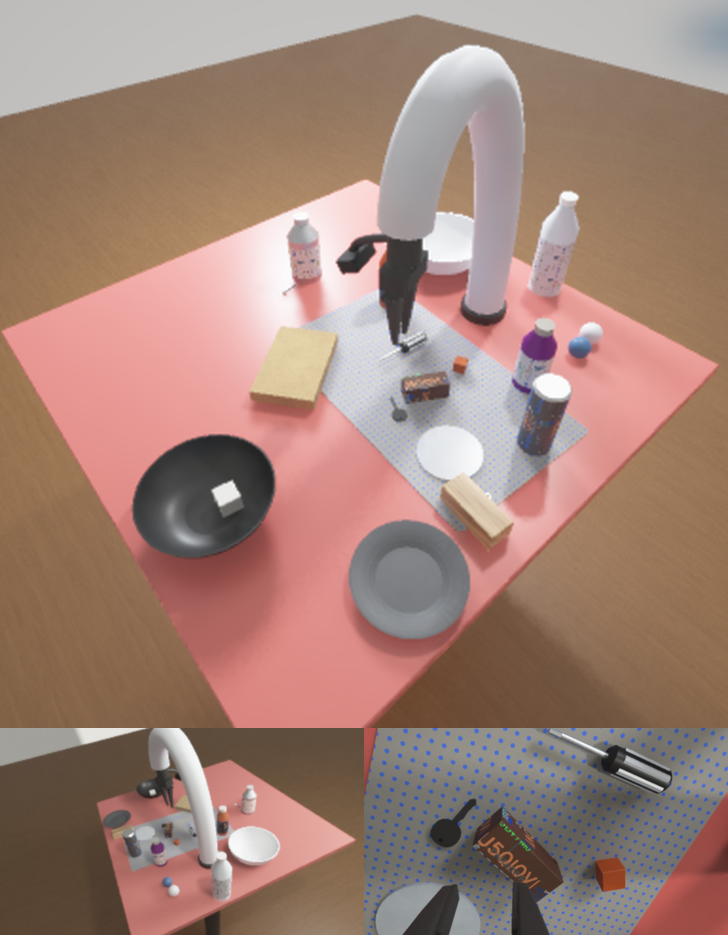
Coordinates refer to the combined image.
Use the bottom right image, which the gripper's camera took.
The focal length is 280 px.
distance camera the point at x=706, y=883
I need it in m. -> 0.304
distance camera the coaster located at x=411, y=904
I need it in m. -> 0.263
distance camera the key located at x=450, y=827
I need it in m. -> 0.236
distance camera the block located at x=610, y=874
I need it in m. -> 0.255
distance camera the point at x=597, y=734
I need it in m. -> 0.223
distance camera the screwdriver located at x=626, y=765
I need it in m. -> 0.214
